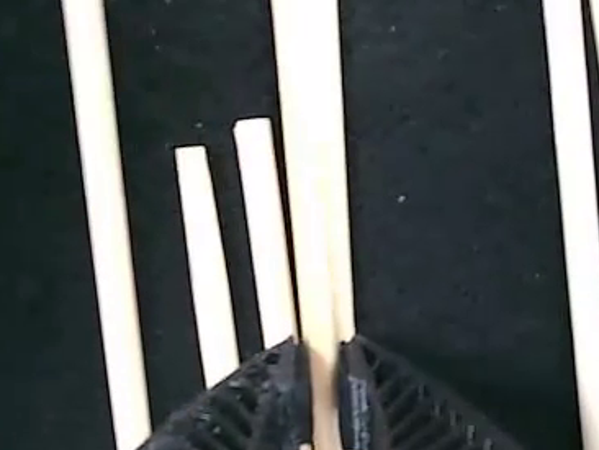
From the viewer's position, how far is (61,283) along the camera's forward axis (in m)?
0.127

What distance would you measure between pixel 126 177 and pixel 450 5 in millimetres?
59

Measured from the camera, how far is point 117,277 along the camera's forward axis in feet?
0.415

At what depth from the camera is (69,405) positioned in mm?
130

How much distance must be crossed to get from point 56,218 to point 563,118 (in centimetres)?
8.5

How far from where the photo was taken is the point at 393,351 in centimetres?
12.7

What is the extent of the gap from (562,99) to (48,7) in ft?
0.271

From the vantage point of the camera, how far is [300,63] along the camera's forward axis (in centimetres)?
12.1

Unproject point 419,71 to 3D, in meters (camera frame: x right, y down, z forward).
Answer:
(0.019, -0.025, 0.120)

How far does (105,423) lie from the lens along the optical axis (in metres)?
0.131

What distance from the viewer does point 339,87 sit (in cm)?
12.1

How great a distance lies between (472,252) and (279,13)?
0.164 ft

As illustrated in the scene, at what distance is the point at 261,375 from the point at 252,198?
29 mm

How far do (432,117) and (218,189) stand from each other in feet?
0.122

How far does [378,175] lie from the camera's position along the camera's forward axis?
4.84 inches

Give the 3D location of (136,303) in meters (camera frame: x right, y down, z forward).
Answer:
(-0.027, 0.013, 0.128)

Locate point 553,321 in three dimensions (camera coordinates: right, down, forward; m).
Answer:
(0.044, 0.017, 0.125)

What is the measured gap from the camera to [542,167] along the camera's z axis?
0.398 ft
